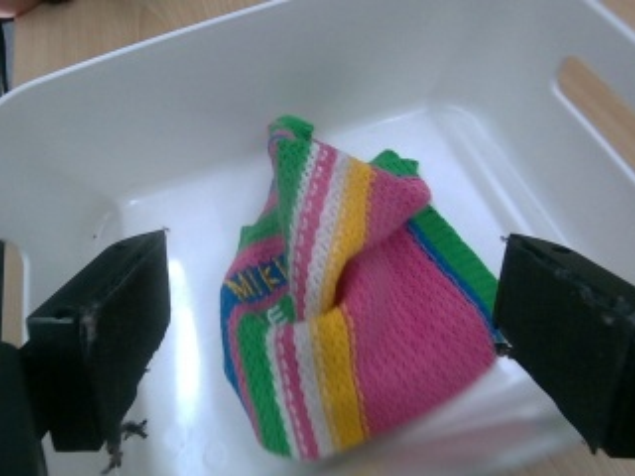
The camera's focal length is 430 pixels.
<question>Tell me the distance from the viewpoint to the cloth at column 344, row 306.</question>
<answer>179 mm.</answer>
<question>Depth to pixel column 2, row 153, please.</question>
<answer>192 mm.</answer>
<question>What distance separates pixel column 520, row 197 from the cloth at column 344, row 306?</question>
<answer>139 mm.</answer>
